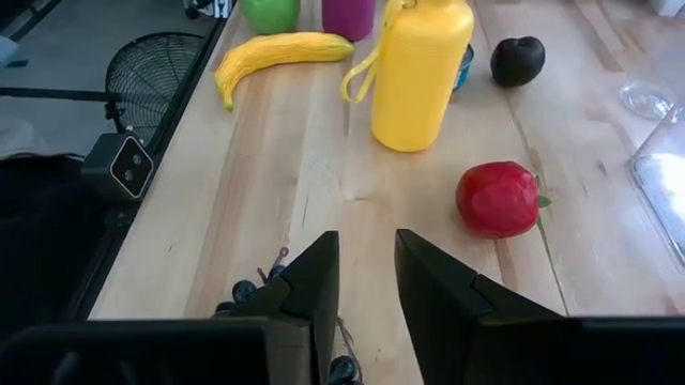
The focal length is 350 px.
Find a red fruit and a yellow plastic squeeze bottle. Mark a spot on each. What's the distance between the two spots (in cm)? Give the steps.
Red fruit: at (498, 185), depth ≈ 26.4 cm
Yellow plastic squeeze bottle: at (412, 63), depth ≈ 27.5 cm
Difference across the image ≈ 11.5 cm
Depth difference = 27.5 − 26.4 = 1.1 cm
Distance = √(difference across the image² + depth difference²) = √(11.5² + 1.1²) = 11.6 cm
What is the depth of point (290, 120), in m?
0.386
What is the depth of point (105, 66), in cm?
181.6
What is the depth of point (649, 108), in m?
0.405
